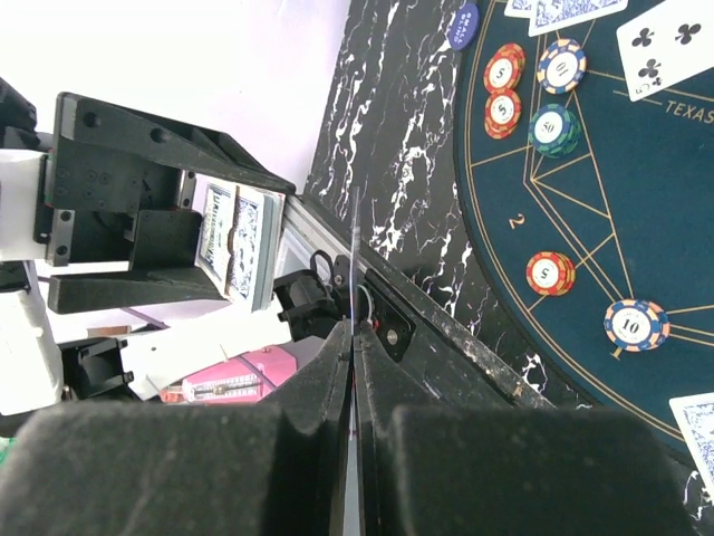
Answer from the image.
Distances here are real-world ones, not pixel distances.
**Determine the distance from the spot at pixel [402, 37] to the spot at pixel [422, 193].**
Just about 21.1cm.

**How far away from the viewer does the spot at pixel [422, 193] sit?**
Approximately 55.4cm.

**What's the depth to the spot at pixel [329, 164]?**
It's about 72.7cm away.

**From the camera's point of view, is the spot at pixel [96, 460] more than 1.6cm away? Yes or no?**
Yes.

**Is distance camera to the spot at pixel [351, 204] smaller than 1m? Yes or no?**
Yes.

